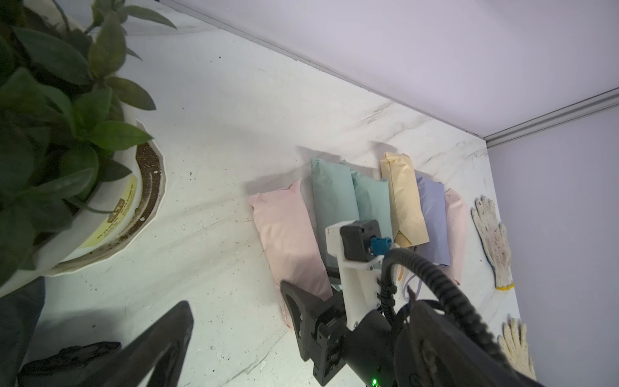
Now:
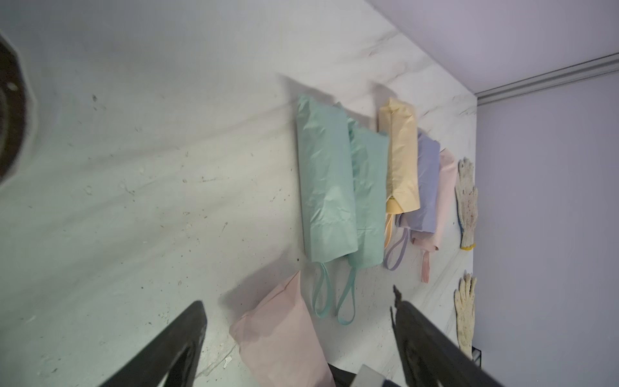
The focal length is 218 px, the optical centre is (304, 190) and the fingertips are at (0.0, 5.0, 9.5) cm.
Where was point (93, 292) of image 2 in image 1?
[180, 293]
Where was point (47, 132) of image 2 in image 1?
[167, 194]
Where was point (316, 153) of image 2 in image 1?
[325, 197]
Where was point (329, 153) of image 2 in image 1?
[336, 197]
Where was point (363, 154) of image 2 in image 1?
[366, 197]
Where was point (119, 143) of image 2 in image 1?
[201, 198]
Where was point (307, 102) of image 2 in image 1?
[317, 162]
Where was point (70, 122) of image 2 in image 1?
[178, 188]
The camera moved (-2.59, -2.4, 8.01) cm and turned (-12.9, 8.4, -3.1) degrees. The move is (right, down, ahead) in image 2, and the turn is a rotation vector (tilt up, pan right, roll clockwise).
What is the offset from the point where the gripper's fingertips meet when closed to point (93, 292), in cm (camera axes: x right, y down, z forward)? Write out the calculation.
Same point in image 1: (180, 293)
Lens distortion: small
Without the rotation = (180, 293) rotated by (12.9, -8.4, 3.1) degrees = (141, 237)
Disparity in y = 237 - 292 = -55 px
Pixels from centre = 237 - 190 = 47 px
Depth = (focal length × move down - pixels from centre × move ahead) / disparity = (218 × (-2.4) - 47 × 8.01) / (-55) = (-523.2 - 376.47) / (-55) = -899.67 / (-55) = 16.4 cm
Right of the camera ≈ -16.0 cm
Down from the camera ≈ 7.2 cm
Offset = (right, down, depth) - fingertips = (-16.0, 7.2, 16.4) - (0.0, 5.0, 9.5) = (-16.0, 2.2, 6.9) cm
Between the fingers? no
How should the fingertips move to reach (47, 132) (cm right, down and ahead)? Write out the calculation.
Same point in image 1: (167, 194)
Lens distortion: small
Without the rotation = (167, 194) rotated by (12.9, -8.4, 3.1) degrees = (114, 132)
Disparity in x = 114 - 47 = 67 px
Pixels from centre = 114 - 304 = -190 px
Depth = (focal length × move right - pixels from centre × move ahead) / disparity = (218 × (-2.59) - (-190) × 8.01) / 67 = (-564.62 - (-1521.9)) / 67 = 957.28 / 67 = 14.3 cm
Right of the camera ≈ -17.0 cm
Down from the camera ≈ -3.6 cm
Offset = (right, down, depth) - fingertips = (-17.0, -3.6, 14.3) - (0.0, 5.0, 9.5) = (-17.0, -8.6, 4.8) cm
Between the fingers? no
